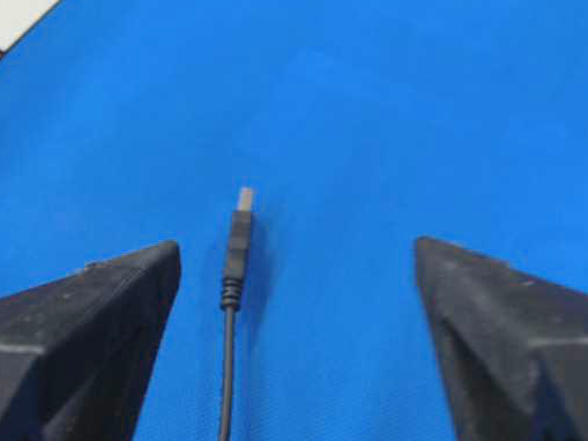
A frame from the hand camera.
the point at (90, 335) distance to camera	11.1 cm.
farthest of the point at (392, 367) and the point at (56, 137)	The point at (56, 137).
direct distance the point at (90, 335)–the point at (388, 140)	21.3 cm.
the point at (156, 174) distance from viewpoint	28.6 cm.
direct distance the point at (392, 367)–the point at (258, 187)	8.6 cm.
